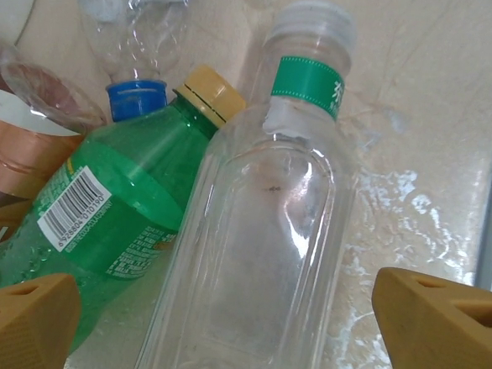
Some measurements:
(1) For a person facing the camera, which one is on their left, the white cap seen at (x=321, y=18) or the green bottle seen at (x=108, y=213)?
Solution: The white cap.
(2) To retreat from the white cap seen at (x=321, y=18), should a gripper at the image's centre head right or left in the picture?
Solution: Left.
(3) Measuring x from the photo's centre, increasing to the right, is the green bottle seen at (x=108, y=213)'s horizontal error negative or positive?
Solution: Negative.
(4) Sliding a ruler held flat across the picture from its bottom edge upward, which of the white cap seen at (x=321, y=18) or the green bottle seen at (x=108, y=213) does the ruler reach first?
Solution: The green bottle.
